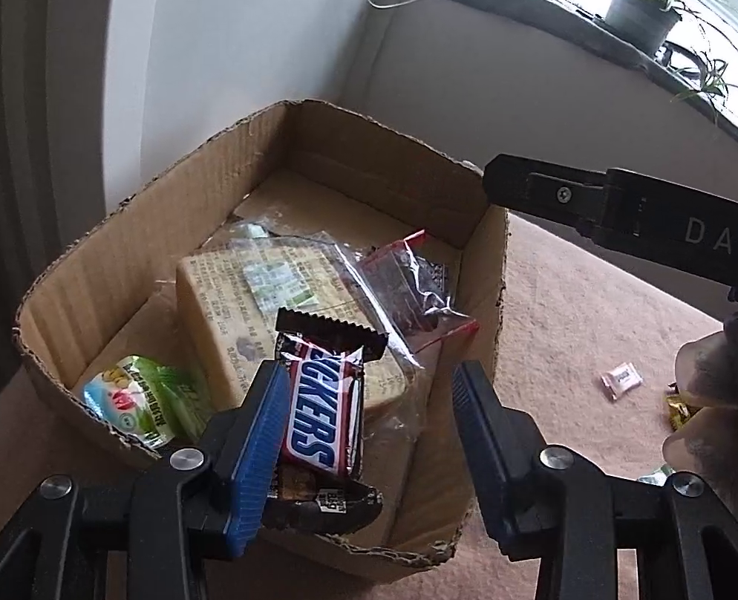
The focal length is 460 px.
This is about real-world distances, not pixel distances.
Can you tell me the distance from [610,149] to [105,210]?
0.820 m

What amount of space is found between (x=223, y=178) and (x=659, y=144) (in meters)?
0.798

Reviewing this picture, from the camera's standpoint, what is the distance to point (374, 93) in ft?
2.529

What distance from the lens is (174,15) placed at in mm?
188

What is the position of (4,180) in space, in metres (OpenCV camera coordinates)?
(-0.227, -0.067, 0.209)

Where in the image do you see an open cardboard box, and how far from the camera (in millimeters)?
[99,251], 167 millimeters

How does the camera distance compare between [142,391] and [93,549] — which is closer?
[93,549]

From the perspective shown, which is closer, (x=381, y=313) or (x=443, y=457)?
(x=443, y=457)

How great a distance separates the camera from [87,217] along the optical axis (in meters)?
0.209

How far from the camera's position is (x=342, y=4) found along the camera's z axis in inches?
18.93

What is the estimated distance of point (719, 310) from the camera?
91.2cm

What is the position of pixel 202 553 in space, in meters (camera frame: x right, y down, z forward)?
(-0.029, 0.046, 0.069)

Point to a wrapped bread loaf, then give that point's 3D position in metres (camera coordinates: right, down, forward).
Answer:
[232,295], at (-0.060, -0.001, 0.196)

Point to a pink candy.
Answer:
(622, 379)

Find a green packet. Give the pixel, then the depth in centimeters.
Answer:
(136, 399), 16.1 centimeters

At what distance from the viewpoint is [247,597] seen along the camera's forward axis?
0.146 m

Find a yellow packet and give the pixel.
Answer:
[681, 411]

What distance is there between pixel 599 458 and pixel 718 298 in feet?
3.192

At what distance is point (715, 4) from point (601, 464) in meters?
1.653

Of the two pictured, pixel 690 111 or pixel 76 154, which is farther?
pixel 690 111

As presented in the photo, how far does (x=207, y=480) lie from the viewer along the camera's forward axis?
0.078m

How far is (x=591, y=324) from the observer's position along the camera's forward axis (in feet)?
1.112
